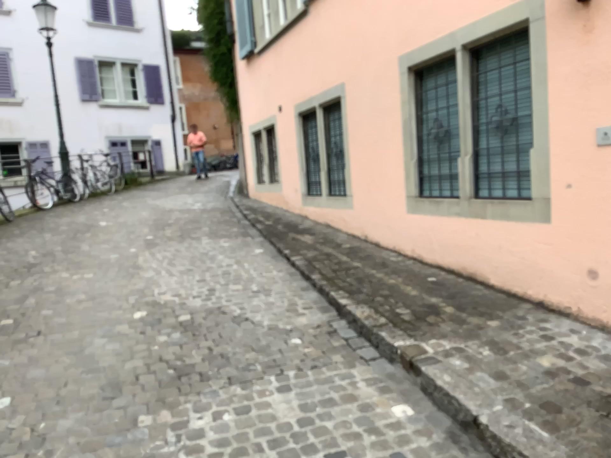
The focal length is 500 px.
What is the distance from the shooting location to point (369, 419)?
2.31 m

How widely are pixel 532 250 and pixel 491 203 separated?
0.49m

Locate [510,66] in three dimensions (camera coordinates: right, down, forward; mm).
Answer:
(1420, -1096, 3367)

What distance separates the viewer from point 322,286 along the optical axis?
4.03 metres

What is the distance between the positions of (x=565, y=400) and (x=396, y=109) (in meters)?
3.06

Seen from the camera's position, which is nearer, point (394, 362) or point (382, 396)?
point (382, 396)

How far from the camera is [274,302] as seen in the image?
3.83 meters

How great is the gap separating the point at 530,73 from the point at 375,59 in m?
1.96

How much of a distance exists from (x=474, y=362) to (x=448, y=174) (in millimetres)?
1925

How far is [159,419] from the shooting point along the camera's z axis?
92.7 inches

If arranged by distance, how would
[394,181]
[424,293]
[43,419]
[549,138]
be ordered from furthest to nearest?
[394,181], [424,293], [549,138], [43,419]

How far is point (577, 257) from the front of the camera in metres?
2.97

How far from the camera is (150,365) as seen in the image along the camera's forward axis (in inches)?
114

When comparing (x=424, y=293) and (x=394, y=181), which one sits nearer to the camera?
(x=424, y=293)

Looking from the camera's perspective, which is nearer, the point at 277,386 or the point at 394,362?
the point at 277,386

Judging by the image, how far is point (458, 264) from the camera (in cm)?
400

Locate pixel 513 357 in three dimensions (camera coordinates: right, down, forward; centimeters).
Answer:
(110, 67, 259)

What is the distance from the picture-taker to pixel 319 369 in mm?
2791

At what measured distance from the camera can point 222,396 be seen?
8.35 feet

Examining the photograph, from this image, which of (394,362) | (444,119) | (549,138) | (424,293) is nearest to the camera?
(394,362)

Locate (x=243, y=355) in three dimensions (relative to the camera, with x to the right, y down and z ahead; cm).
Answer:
(-34, 76, 299)

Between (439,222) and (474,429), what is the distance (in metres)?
2.24

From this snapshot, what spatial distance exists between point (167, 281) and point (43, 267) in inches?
59.5
